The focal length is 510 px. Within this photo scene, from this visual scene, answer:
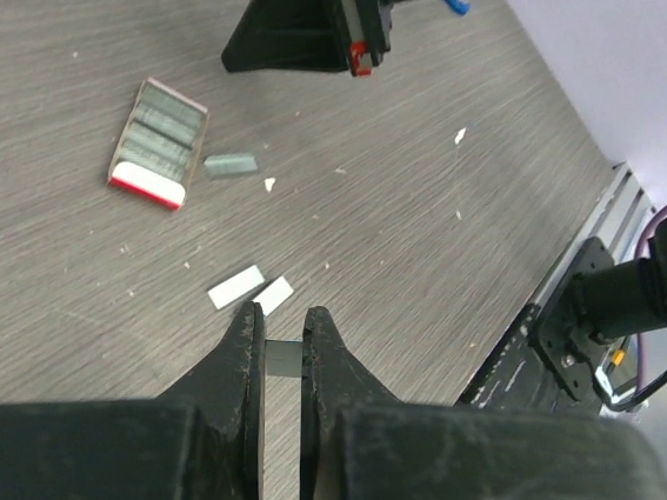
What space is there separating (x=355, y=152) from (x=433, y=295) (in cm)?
12.0

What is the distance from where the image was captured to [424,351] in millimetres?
353

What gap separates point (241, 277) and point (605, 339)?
0.36 meters

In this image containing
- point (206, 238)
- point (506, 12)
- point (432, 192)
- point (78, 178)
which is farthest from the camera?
point (506, 12)

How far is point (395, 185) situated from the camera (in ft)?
1.31

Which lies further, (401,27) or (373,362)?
(401,27)

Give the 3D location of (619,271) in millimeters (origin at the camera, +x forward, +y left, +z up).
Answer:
(463, -247, -19)

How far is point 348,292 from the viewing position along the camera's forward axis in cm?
32.9

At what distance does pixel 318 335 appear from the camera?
11.5cm

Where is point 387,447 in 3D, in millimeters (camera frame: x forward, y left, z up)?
(32, -3, -12)

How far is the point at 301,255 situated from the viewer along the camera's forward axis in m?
0.32

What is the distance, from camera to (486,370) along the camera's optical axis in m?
0.39

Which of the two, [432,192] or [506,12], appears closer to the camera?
[432,192]

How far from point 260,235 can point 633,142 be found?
600 mm

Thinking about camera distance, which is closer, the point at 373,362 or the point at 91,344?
the point at 91,344

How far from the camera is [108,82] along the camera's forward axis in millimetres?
273

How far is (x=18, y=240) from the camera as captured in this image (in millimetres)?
216

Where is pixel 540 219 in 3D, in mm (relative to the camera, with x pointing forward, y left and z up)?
(521, -203, 30)

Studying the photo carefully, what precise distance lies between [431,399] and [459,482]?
1.071 ft

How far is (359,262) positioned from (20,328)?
207 mm

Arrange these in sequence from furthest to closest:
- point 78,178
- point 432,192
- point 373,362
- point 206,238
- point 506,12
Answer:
point 506,12 > point 432,192 > point 373,362 > point 206,238 > point 78,178

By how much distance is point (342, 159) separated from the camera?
37.1cm

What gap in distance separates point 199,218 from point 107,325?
0.260 feet
